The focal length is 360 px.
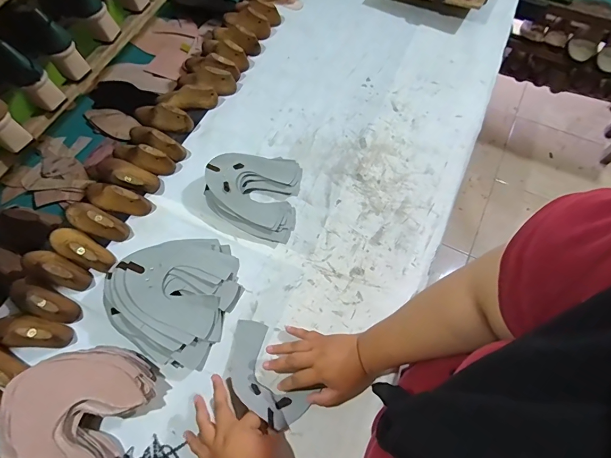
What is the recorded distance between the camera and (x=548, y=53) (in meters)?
1.398

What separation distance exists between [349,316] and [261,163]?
351mm

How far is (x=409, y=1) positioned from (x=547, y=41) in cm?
80.8

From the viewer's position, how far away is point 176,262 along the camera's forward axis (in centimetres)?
63.1

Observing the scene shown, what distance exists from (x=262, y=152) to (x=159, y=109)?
24.0 centimetres

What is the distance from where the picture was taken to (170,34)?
1149 millimetres

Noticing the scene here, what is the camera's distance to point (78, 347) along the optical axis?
2.017 ft

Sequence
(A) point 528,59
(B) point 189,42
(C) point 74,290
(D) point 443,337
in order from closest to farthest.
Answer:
1. (D) point 443,337
2. (C) point 74,290
3. (B) point 189,42
4. (A) point 528,59

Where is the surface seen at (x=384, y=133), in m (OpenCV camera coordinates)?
(0.174, -0.211, 0.789)

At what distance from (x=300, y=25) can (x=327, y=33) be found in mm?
80

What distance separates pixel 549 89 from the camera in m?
1.602

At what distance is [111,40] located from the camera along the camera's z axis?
30.55 inches

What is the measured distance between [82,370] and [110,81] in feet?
2.895

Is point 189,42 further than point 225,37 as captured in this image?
Yes

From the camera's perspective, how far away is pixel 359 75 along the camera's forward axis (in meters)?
0.861

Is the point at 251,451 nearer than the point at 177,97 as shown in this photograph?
Yes

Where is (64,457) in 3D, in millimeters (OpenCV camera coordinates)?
(-334, 316, 494)

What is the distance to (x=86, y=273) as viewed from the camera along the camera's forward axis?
65.8 cm

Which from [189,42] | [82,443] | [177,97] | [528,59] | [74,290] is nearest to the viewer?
[82,443]

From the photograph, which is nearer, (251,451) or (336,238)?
(251,451)

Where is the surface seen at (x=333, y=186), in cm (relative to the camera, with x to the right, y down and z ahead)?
(5.7, -8.9, 73.9)

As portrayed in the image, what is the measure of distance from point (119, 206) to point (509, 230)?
1.501 meters

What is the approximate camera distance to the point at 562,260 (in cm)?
27.0
